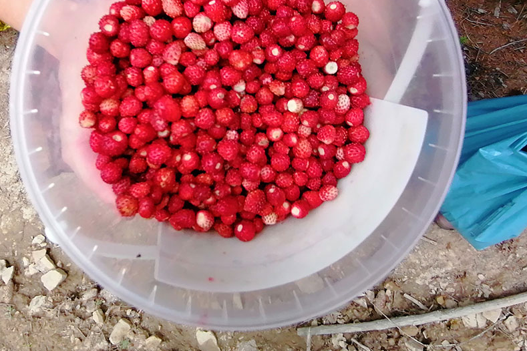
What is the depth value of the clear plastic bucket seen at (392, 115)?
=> 34.0 centimetres
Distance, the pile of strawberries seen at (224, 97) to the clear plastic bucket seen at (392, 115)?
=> 8.9 centimetres
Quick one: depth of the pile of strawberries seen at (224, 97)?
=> 35.6 centimetres
